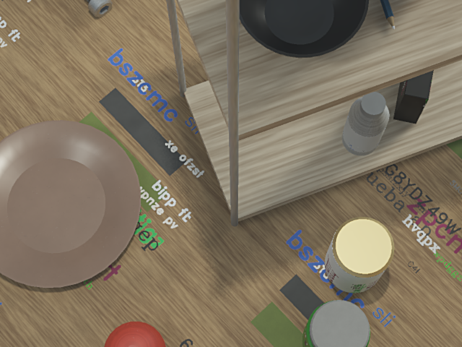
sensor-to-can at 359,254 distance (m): 1.12
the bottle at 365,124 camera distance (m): 1.16
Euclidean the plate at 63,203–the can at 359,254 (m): 0.40
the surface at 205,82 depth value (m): 1.28
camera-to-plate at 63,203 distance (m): 1.25
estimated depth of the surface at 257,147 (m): 1.26
